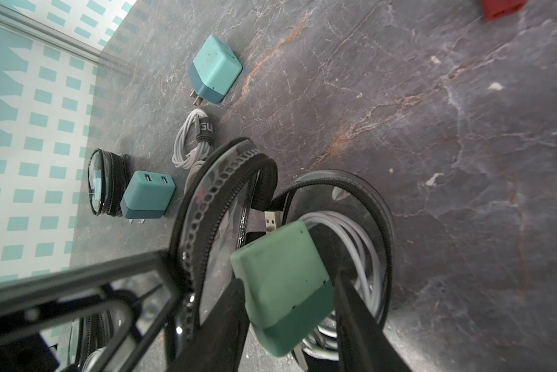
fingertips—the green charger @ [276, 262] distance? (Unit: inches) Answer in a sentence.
The gap between the jaw tips and the green charger @ [276, 262] is about 0.6 in.
